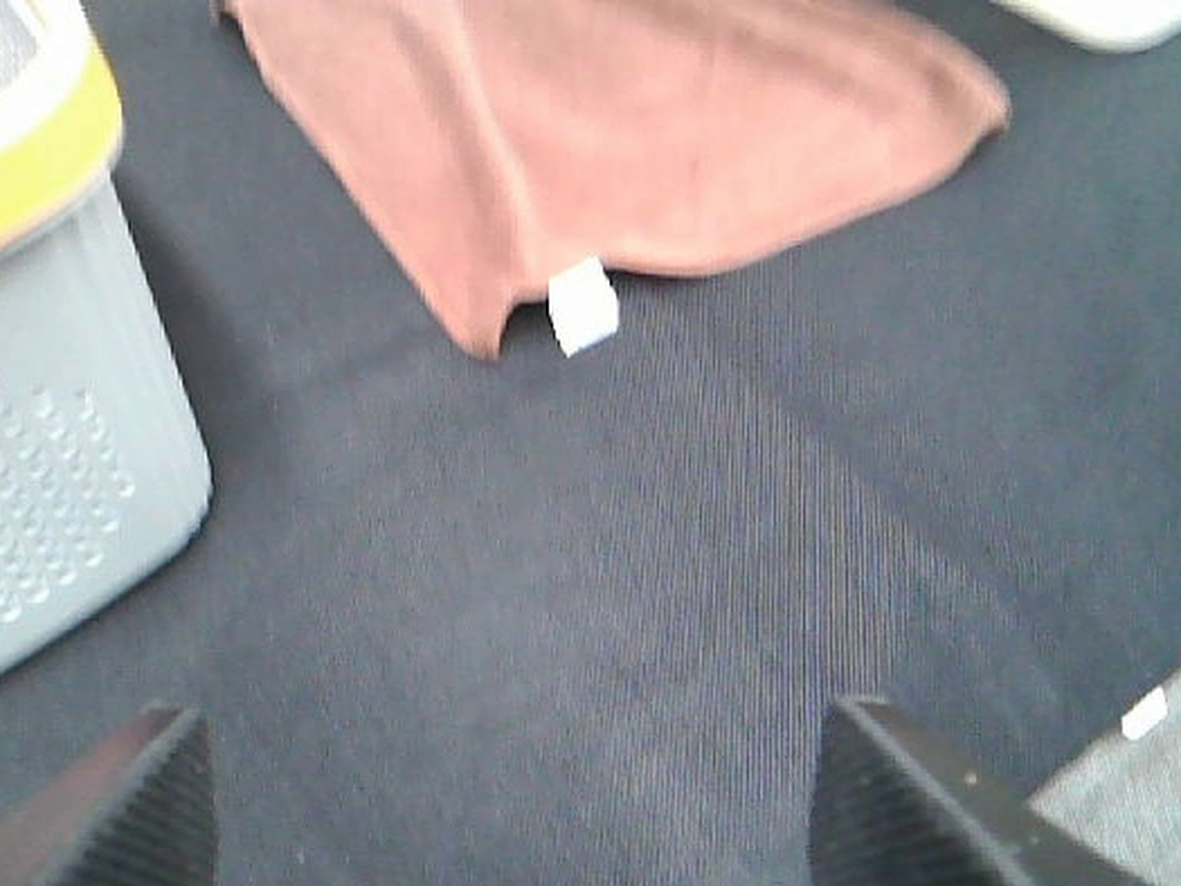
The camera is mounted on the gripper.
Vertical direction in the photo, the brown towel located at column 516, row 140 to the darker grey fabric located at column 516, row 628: down.
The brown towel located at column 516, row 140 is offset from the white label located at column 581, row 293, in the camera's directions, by 3 cm to the left, 9 cm up and 8 cm forward.
